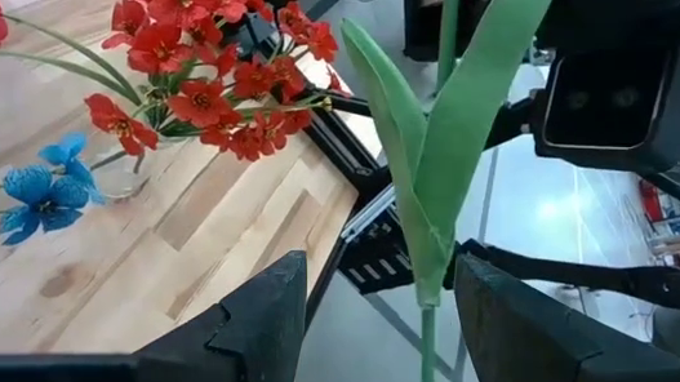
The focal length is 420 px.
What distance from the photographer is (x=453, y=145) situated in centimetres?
11.1

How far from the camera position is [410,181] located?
0.119 m

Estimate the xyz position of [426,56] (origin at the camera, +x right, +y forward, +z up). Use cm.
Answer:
(4.5, 22.0, 7.1)

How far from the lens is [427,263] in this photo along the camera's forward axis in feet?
0.395

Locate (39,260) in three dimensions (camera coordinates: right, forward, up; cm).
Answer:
(-28.0, 39.0, -6.4)

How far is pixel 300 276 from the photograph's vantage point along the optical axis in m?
0.090

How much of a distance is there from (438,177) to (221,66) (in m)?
0.203

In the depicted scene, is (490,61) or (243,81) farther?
(243,81)

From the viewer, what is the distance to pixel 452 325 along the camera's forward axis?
7.561ft

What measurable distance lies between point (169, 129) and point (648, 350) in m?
0.349

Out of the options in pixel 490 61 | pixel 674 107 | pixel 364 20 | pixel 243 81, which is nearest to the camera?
pixel 490 61

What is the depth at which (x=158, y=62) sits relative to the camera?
0.251 metres

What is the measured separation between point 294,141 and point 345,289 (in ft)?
4.160

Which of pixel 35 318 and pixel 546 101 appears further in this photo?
pixel 35 318

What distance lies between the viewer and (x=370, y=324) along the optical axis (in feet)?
6.146

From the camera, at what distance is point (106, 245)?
43.4 centimetres

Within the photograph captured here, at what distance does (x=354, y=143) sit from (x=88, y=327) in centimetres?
49.6

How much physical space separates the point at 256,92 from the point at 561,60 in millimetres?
218

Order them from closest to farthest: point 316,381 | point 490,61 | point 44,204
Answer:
point 490,61
point 44,204
point 316,381

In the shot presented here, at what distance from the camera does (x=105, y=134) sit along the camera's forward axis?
471mm

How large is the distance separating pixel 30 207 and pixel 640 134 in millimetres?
245

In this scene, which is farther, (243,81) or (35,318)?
(35,318)

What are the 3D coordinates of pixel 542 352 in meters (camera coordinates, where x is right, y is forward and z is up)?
(0.033, 0.066, -0.026)
